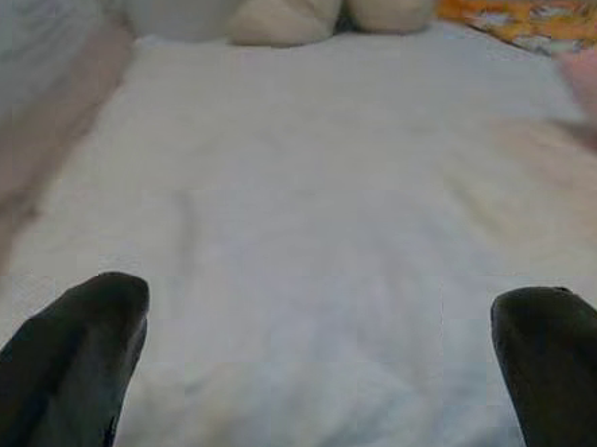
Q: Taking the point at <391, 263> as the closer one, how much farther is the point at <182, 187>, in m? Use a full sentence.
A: In this image, the point at <182, 187> is behind the point at <391, 263> by roughly 0.136m.
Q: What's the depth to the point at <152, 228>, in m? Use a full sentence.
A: The estimated depth of the point at <152, 228> from the camera is 0.521m.
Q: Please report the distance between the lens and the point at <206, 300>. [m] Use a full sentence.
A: The point at <206, 300> has a depth from the camera of 0.417m.
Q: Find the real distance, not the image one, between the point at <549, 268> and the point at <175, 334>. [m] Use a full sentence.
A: The straight-line distance between the point at <549, 268> and the point at <175, 334> is 0.304m.
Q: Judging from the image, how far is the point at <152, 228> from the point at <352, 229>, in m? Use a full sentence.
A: The vector from the point at <152, 228> to the point at <352, 229> has a length of 0.188m.
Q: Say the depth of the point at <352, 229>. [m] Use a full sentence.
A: From the viewpoint of this photo, the point at <352, 229> is 0.512m away.
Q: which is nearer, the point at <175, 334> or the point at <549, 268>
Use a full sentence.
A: Weighing the point at <175, 334> against the point at <549, 268> for camera distance, the nearer is the point at <175, 334>.
